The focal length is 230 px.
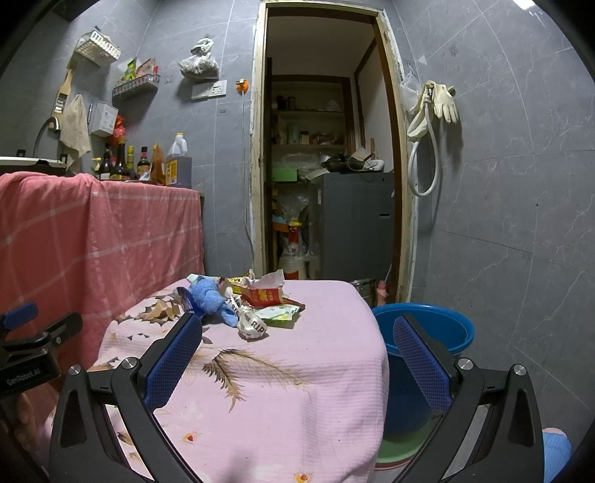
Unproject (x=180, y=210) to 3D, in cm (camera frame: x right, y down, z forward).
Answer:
(-37.1, -12.1, 66.8)

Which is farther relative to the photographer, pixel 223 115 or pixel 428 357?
pixel 223 115

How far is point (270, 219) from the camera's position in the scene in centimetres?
179.8

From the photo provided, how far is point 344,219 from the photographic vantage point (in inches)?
52.91

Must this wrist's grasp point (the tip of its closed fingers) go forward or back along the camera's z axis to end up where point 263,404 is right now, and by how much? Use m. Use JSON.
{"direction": "forward", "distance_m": 0.062}

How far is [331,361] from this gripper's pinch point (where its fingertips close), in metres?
0.157

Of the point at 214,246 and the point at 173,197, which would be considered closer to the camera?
the point at 173,197

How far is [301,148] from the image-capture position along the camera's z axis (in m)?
2.075

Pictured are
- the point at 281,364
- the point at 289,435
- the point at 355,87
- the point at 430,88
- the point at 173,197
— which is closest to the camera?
the point at 289,435

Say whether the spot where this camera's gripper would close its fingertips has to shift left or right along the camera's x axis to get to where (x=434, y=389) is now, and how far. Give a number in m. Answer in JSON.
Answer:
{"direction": "right", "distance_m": 0.051}

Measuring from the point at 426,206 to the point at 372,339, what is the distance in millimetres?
918

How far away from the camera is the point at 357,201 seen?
1.335 meters

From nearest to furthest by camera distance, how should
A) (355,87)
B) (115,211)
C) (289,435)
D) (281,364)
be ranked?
(289,435)
(281,364)
(115,211)
(355,87)

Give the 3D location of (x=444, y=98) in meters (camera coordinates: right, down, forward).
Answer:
(0.596, -0.596, 0.617)

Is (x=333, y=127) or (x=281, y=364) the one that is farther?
(x=333, y=127)

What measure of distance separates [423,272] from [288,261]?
1138 mm

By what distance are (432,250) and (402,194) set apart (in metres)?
0.314

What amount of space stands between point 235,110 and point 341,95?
5.689 feet

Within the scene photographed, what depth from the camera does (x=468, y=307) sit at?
69.0 cm

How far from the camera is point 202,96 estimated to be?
32.46 inches

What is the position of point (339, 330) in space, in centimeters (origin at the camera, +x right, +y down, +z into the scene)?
(6.5, 12.3, 31.7)

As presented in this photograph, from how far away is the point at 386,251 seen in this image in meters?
1.402

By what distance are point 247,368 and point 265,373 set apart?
2.2 centimetres

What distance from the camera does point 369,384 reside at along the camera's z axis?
0.718 ft

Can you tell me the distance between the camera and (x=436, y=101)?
642 mm

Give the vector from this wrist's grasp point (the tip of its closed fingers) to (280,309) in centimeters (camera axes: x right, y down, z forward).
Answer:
(-2.5, 6.5, 23.7)

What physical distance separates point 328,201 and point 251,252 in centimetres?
58.9
